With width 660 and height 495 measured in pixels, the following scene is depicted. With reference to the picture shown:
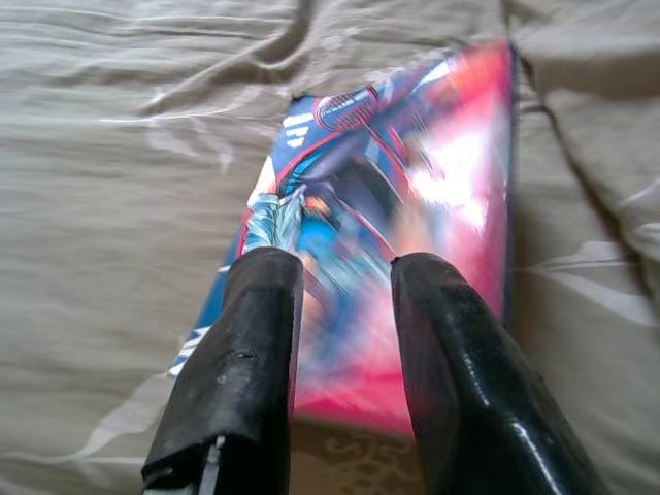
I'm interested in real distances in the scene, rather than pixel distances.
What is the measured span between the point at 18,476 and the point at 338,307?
7.26 inches

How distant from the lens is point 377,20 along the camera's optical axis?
0.333m

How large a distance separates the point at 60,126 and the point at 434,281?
31.2 centimetres

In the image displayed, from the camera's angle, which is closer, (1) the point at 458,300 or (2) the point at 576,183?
(1) the point at 458,300

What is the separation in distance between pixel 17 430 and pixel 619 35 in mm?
379

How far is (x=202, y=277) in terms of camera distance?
23.8 centimetres

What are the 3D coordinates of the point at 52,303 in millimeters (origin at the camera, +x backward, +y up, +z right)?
(-235, -33, -157)

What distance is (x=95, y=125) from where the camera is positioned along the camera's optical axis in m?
0.291

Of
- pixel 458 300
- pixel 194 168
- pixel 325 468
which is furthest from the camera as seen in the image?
pixel 194 168

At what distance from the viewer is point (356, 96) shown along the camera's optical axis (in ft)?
0.736

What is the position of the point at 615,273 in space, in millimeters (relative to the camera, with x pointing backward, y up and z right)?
(-225, -16, 159)

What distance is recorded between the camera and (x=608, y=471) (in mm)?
191

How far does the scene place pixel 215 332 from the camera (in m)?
0.064

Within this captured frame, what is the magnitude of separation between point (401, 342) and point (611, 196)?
0.202 meters

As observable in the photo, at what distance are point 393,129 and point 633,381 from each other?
17.1cm

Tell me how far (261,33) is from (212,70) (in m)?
0.052

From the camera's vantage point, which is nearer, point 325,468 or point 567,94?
point 325,468

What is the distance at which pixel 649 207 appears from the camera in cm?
20.0

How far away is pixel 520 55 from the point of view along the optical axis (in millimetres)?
302

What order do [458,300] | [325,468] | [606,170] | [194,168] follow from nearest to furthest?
[458,300]
[325,468]
[606,170]
[194,168]

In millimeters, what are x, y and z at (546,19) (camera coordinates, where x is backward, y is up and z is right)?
(-278, 154, 149)

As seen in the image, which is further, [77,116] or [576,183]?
[77,116]

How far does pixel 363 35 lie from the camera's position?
12.83 inches
